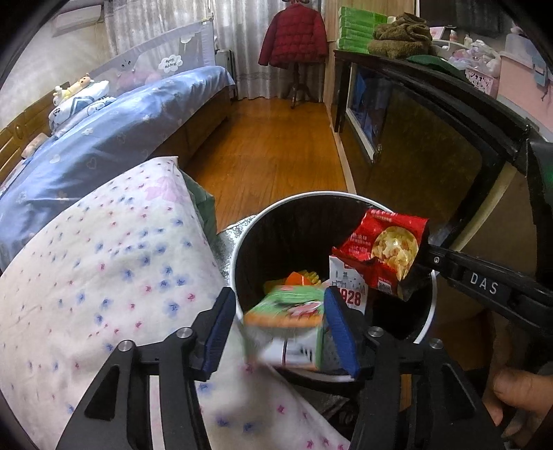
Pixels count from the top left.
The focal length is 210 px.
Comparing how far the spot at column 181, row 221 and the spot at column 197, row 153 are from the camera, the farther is the spot at column 197, row 153.
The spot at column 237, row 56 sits 160 centimeters from the camera.
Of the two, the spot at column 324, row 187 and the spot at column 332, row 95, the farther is the spot at column 332, row 95.
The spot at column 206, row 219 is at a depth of 44 centimeters.
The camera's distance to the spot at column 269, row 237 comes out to 24 centimeters.
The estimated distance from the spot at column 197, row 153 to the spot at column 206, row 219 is 98 centimeters.
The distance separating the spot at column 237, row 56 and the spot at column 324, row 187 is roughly 187 centimeters.
